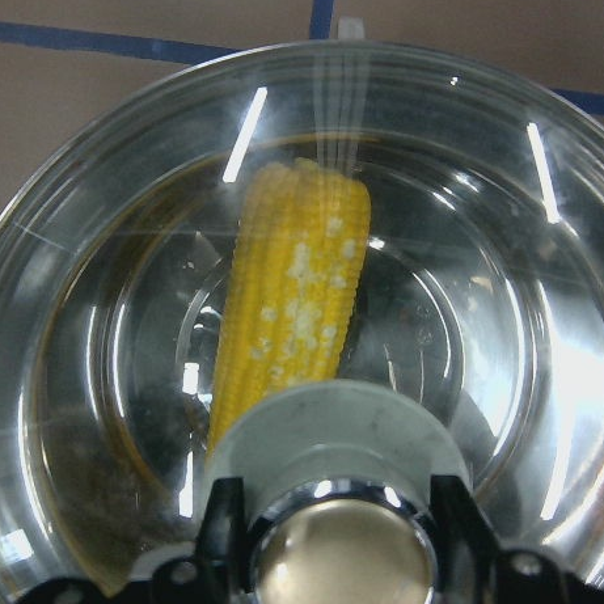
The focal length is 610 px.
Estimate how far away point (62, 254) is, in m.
0.199
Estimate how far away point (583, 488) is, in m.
0.232
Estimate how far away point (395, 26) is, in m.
0.300
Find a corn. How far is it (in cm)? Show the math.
Pixel: (304, 229)
Opposite edges: (227, 299), (348, 323)
Span in pixels = sqrt((348 - 227)^2 + (323 - 299)^2) = 123 px
True span ≈ 4.9 cm
Distance from the camera = focal length * true span / span in pixels = 610 * 4.9 / 123 = 24.3 cm
